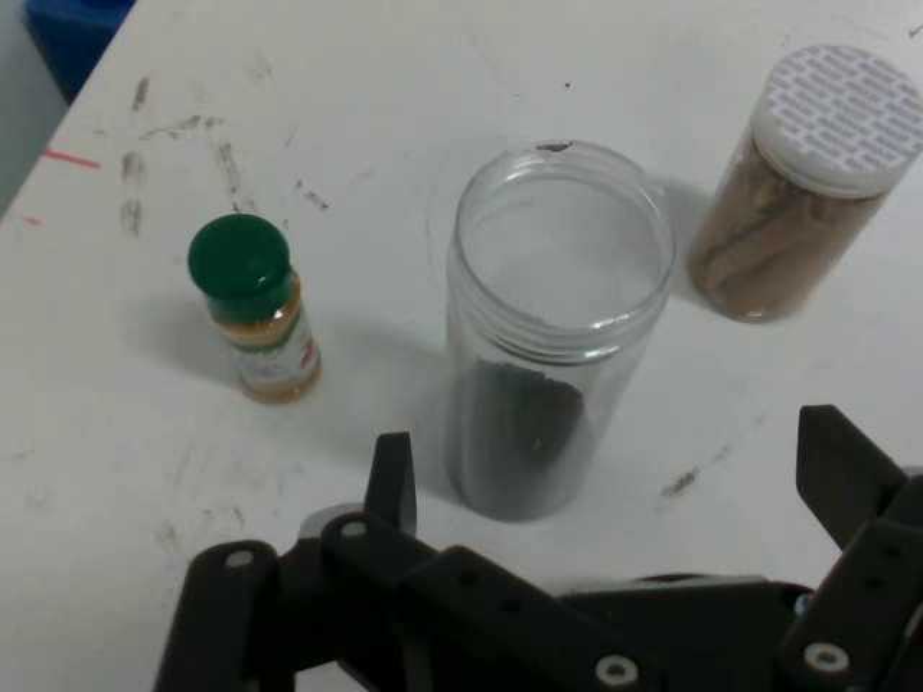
Q1. How far away does the jar located at (563, 248) sit from the point where this was shot?
A1. 23.7 cm

Q2. will need to grip the small green-lidded spice bottle, how wide is it
A2. 3.4 cm

Q3. The jar located at (563, 248) less wide than 10 cm? Yes or no?
A3. yes

Q4. Estimate the true distance between the small green-lidded spice bottle located at (241, 270) and the jar located at (563, 248).
A4. 13.5 cm

Q5. How far does the camera sit from the small green-lidded spice bottle?
A5. 31.8 cm

